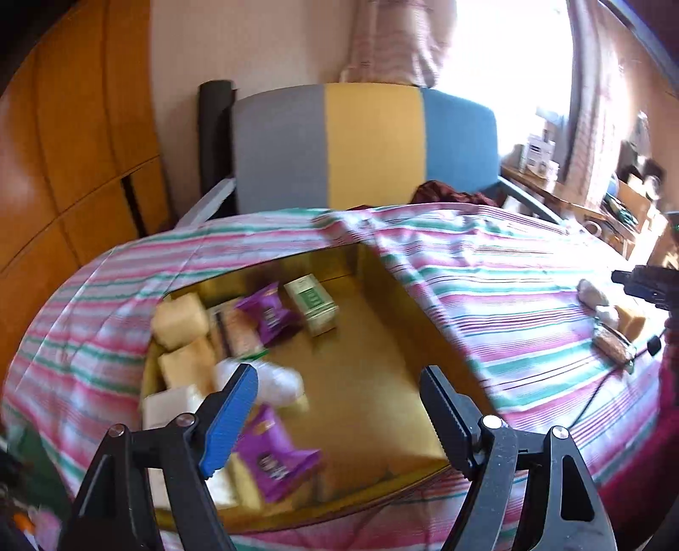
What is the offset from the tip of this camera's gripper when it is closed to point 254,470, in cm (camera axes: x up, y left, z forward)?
(-8.9, 5.9, 1.8)

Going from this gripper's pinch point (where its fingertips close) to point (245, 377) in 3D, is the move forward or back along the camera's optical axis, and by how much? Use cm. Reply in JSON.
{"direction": "back", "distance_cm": 3.1}

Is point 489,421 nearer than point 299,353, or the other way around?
point 489,421

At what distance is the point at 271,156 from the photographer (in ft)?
2.810

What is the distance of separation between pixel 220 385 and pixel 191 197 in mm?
1330

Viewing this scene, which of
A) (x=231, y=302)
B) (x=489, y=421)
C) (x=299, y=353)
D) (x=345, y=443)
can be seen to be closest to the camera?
(x=489, y=421)

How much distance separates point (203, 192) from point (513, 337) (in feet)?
3.922

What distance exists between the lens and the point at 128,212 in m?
0.793

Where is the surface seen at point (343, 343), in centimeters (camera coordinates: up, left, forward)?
(-5.0, -0.6, 27.7)

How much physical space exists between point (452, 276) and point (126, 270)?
619 millimetres

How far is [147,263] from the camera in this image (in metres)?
0.427

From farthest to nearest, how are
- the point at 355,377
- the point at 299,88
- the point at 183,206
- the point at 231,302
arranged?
the point at 183,206
the point at 299,88
the point at 231,302
the point at 355,377

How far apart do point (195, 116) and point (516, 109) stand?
1.703 metres

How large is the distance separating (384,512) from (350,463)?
0.053 m

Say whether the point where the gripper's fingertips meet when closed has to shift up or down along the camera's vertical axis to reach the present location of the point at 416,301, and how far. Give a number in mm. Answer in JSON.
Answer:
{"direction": "up", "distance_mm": 30}

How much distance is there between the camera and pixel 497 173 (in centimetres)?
88.5

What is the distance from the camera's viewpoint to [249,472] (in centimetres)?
14.8

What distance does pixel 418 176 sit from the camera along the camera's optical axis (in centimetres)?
89.9

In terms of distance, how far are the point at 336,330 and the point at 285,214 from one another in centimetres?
30.3

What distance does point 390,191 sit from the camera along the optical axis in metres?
0.932

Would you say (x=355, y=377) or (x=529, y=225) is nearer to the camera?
(x=355, y=377)

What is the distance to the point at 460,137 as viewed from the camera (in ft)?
2.690

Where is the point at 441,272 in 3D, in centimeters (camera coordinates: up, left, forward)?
(3.5, -15.2, 36.0)

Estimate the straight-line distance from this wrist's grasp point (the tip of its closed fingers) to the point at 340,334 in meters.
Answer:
0.156

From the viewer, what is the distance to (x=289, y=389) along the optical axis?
0.204 m

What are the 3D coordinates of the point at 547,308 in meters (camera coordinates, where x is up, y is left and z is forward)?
(-0.019, -0.323, 0.306)

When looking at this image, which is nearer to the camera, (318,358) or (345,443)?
(345,443)
